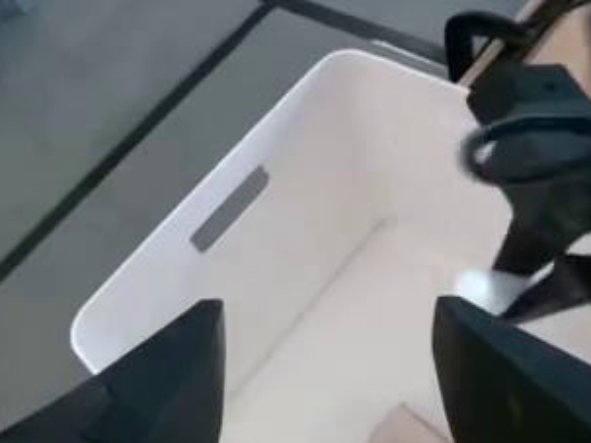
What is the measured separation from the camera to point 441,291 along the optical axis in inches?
23.08

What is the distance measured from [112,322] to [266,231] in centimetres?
14.9

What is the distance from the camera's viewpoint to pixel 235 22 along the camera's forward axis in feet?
7.673

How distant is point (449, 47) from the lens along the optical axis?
77.8 cm

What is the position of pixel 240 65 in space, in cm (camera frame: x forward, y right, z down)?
(218.3, -19.0, -54.1)

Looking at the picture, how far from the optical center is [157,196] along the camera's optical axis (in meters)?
1.955

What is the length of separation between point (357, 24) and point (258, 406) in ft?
5.830

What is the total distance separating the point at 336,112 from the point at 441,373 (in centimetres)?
43.4

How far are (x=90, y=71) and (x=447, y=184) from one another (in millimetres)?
2194

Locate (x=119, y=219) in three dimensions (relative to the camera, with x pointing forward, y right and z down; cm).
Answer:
(194.8, -54.6, -0.6)

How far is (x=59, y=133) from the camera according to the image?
7.462ft

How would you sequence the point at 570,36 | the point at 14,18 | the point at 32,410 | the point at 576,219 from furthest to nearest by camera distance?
the point at 14,18, the point at 32,410, the point at 570,36, the point at 576,219

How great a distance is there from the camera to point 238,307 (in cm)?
53.9

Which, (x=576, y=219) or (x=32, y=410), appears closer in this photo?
(x=576, y=219)

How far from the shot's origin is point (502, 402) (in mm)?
81

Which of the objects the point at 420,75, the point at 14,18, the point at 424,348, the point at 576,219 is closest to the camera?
the point at 576,219

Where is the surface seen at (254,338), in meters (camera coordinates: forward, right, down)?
(0.572, -0.037, 0.106)

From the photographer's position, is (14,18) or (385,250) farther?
(14,18)

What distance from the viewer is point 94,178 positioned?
2091 mm

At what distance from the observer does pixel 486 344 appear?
85 mm

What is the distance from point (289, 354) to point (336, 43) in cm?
167.4

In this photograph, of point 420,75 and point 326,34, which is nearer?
point 420,75

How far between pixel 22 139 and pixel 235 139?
2.945 ft
